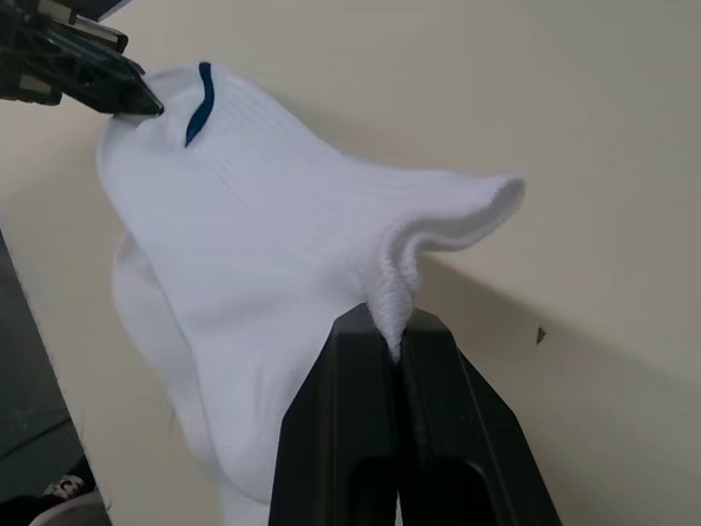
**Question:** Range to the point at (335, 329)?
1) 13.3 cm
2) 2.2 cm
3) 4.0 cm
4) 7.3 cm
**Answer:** 4)

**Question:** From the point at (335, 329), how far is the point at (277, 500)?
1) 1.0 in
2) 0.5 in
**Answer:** 1)

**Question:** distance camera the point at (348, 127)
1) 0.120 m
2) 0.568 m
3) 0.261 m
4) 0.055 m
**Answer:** 3)

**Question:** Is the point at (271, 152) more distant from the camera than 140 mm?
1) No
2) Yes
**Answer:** 2)

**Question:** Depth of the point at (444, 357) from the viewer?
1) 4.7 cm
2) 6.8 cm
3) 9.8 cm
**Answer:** 2)

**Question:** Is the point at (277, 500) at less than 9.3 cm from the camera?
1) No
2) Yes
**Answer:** 2)

